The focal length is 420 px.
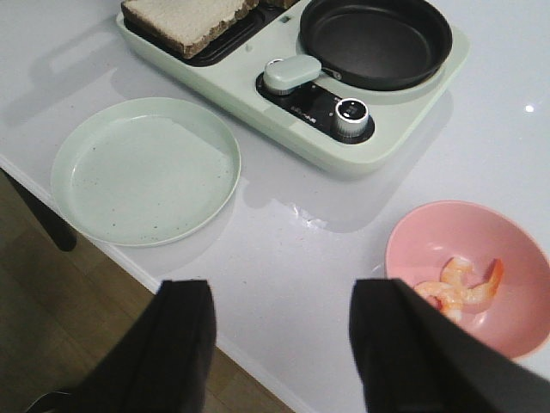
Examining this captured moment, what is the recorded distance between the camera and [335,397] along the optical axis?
33.8 cm

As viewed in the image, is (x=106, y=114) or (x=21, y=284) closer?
(x=106, y=114)

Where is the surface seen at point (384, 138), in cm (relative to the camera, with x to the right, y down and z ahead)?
(10.8, -5.6, 40.7)

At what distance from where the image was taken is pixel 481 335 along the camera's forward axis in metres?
0.35

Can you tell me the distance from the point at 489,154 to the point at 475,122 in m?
0.05

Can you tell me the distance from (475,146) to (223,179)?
0.945ft

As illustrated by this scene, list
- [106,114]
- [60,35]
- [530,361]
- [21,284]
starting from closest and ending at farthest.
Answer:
[530,361] < [106,114] < [60,35] < [21,284]

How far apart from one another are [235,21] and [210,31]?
0.125 ft

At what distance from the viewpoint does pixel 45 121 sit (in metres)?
0.48

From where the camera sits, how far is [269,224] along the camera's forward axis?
41.8 centimetres

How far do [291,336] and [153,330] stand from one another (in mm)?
285

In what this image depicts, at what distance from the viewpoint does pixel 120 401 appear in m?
0.08

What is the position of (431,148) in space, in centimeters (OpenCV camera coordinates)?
(17.9, -5.4, 47.9)

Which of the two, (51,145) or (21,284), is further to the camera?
(21,284)

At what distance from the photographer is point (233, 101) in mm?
438

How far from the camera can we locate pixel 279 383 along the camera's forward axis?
34.3 cm

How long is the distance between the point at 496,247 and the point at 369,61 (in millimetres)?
234

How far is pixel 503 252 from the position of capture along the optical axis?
0.38 metres

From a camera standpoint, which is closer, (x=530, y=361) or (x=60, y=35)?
(x=530, y=361)

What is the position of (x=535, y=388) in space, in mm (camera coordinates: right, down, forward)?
(42, 30, 67)

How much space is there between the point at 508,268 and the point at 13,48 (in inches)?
24.43

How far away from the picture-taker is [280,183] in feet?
1.46

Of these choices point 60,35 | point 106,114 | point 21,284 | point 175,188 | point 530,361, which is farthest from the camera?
point 21,284
